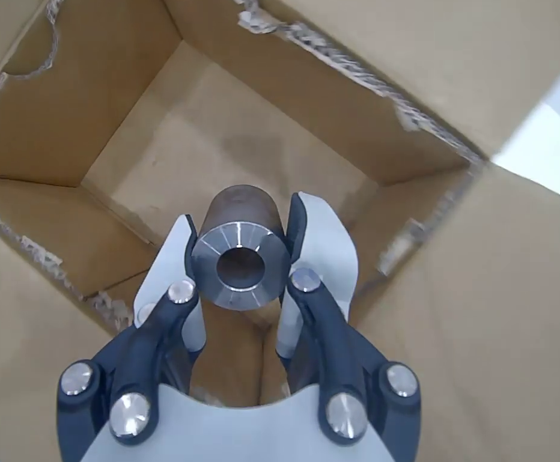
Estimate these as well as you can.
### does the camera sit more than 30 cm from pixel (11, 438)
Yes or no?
no

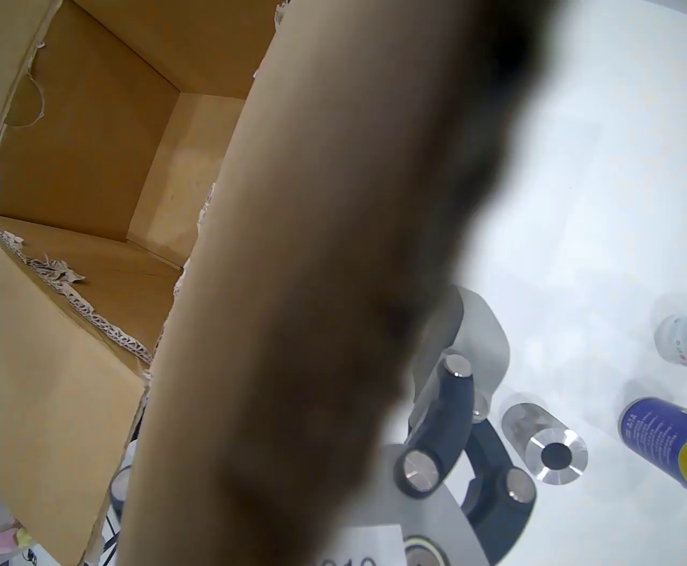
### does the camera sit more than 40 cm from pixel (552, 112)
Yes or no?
no

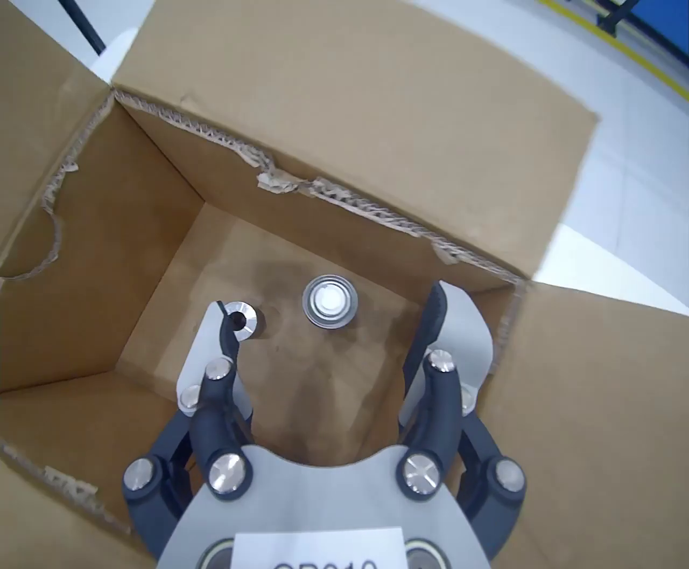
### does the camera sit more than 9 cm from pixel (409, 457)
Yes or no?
no

